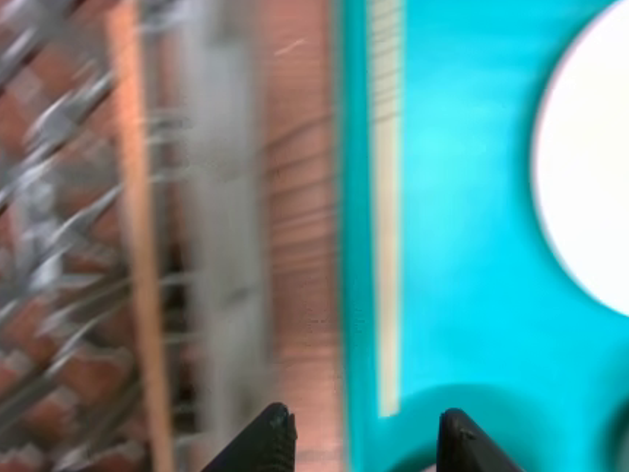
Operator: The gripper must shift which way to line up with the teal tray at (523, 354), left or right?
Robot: Right.
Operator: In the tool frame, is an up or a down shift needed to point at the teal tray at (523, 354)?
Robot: Down.
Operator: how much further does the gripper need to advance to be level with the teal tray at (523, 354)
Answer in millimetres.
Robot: 160 millimetres.
